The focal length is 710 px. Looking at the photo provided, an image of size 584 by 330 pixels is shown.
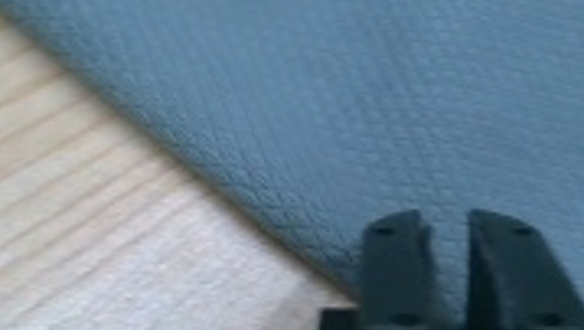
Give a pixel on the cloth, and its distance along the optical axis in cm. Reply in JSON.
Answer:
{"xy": [419, 34], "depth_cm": 13.6}

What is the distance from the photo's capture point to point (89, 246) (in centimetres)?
11.9

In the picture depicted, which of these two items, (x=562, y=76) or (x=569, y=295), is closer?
(x=569, y=295)

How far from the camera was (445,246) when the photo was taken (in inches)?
3.92

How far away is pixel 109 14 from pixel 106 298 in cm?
5.6

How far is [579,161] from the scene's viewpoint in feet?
0.353

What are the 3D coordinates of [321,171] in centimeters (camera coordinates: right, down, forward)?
(0.5, 0.1, 11.5)

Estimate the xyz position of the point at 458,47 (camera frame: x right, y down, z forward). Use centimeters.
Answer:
(3.2, -2.2, 13.4)

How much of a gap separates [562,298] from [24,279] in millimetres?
84

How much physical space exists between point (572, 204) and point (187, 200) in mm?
63

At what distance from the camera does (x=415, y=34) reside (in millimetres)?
136

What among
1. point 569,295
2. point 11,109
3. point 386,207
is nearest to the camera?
point 569,295

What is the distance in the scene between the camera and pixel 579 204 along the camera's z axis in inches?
4.03

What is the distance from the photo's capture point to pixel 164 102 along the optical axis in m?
0.131

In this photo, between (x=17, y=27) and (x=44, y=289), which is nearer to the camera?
(x=44, y=289)

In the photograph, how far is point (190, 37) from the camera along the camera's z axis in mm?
138

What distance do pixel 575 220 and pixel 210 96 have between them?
0.067 meters

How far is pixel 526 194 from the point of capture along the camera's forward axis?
104 millimetres
